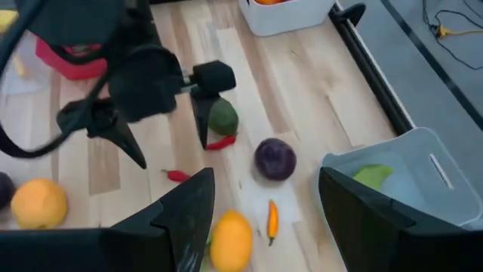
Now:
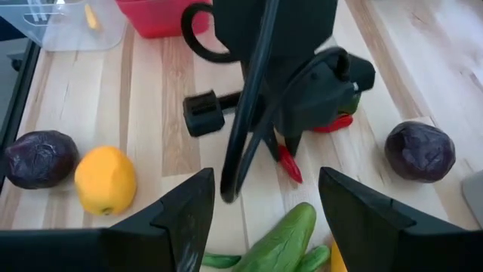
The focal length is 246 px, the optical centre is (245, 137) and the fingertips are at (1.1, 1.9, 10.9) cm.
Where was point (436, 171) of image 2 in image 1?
[284, 171]
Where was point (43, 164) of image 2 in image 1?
out of view
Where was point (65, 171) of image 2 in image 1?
[1, 202]
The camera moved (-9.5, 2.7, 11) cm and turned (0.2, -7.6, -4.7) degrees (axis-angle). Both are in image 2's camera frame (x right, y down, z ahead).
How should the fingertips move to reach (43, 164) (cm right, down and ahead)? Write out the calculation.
Same point in image 1: out of view, so can't triangulate
Estimated depth ≈ 24.7 cm
Right of the camera ≈ -20.6 cm
Down from the camera ≈ 2.7 cm
From the fingertips = (right, down, depth) − fingertips = (-20.6, 2.7, 24.7) − (1.1, 1.9, 10.9) = (-21.7, 0.8, 13.8) cm
Would closing now pinch that exact spot? no
